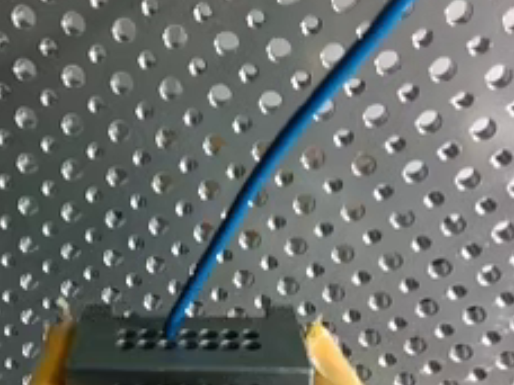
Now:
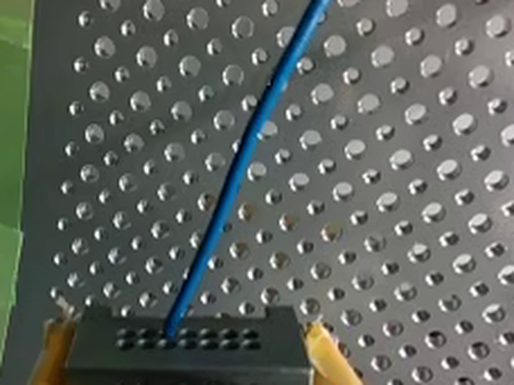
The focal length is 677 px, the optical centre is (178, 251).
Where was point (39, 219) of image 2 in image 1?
out of view
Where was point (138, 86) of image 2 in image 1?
out of view
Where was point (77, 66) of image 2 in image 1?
out of view
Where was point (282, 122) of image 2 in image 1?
[193, 26]
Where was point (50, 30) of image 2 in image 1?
out of view
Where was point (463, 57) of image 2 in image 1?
out of view
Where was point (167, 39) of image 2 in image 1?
out of view
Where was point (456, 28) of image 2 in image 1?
out of view
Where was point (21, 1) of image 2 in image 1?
out of view
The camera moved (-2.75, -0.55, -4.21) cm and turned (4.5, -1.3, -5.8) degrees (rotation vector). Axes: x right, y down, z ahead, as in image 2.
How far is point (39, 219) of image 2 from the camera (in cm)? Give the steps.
Same point in image 1: out of view, so can't triangulate
Depth by eye ≈ 34.9 cm
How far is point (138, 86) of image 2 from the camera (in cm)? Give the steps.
Same point in image 1: out of view, so can't triangulate
Depth by eye ≈ 31.2 cm
